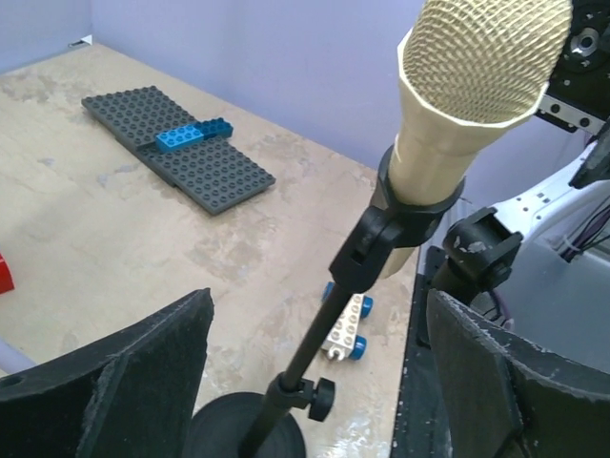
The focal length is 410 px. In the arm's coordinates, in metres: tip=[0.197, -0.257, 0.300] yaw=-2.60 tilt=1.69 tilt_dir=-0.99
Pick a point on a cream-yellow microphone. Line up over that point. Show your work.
Cream-yellow microphone: pixel (478, 50)
Going straight down, the gripper lands: below the picture
Offset right in the picture ≈ 0.018 m
Offset up in the picture ≈ 0.020 m
Picture right, in the arm's axes = (cos(yaw), sin(yaw)) = (cos(-2.60), sin(-2.60)) = (-0.857, -0.516)
Picture up, in the arm's axes = (-sin(yaw), cos(yaw)) = (0.516, -0.857)
Move = offset right × picture right + offset up × picture up = 0.018 × (-0.857, -0.516) + 0.020 × (0.516, -0.857) = (-0.005, -0.026) m
New position = tip + move = (0.197, -0.257) + (-0.005, -0.026) = (0.192, -0.283) m
Length of the move = √((-0.005)² + (-0.026)²) = 0.026 m
Lined up already (within 0.02 m)? 0.026 ≥ 0.02, so no
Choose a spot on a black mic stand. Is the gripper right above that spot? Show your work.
Black mic stand: pixel (389, 223)
Going straight down, the gripper lands: below the picture
Offset right in the picture ≈ 0.027 m
Offset up in the picture ≈ 0.041 m
Picture right, in the arm's axes = (cos(yaw), sin(yaw)) = (cos(-2.60), sin(-2.60)) = (-0.857, -0.516)
Picture up, in the arm's axes = (-sin(yaw), cos(yaw)) = (0.516, -0.857)
Move = offset right × picture right + offset up × picture up = 0.027 × (-0.857, -0.516) + 0.041 × (0.516, -0.857) = (-0.002, -0.049) m
New position = tip + move = (0.197, -0.257) + (-0.002, -0.049) = (0.195, -0.306) m
Length of the move = √((-0.002)² + (-0.049)²) = 0.049 m
Lined up (within 0.02 m)? 0.049 ≥ 0.02, so no
